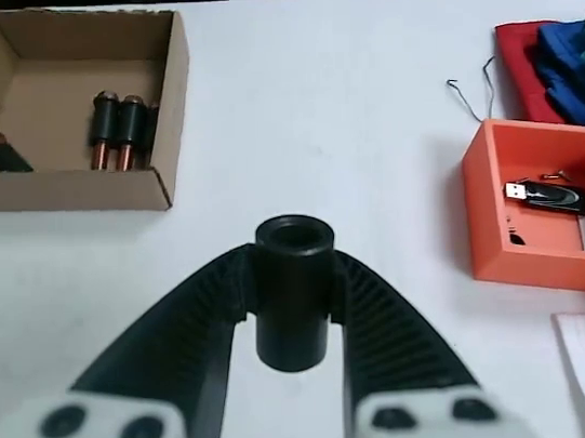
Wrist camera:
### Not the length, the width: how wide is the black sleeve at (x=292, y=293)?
About 2.0 centimeters, judging by the image.

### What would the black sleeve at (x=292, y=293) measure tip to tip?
Estimated 4.3 centimeters.

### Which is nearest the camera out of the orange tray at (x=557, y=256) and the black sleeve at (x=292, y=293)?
That's the black sleeve.

